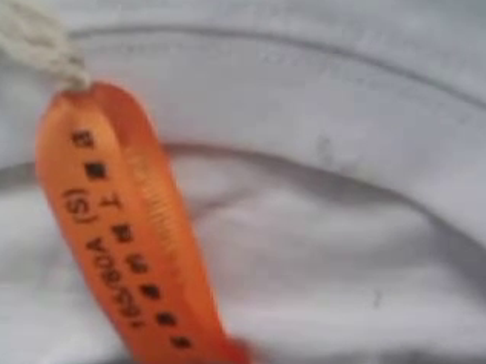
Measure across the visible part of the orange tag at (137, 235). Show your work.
Real size ≈ 1.6 cm
Edges: (78, 262), (186, 215)
Size in pixels = sqrt((186 - 78)^2 + (262 - 215)^2) = 118 px
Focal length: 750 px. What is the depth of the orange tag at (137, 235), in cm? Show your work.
Depth = focal length * real size / size in pixels = 750 * 1.6 / 118 = 10.2 cm
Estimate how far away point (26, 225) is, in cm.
10.9
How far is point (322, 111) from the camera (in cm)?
10.1
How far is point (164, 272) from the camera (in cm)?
10.2
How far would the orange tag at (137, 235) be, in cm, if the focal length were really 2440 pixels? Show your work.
Depth = focal length * real size / size in pixels = 2440 * 1.6 / 118 = 33.1 cm
